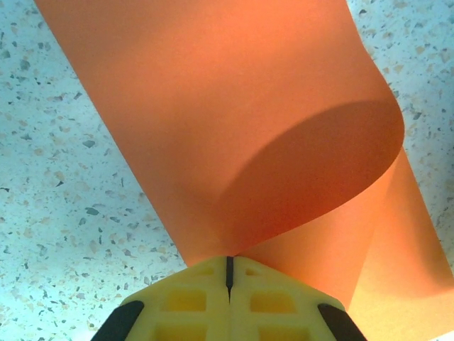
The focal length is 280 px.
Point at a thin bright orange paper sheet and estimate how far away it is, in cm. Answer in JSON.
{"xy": [250, 113], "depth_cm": 10.0}
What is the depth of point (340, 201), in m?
0.105
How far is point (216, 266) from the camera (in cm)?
8.1
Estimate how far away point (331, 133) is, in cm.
10.2
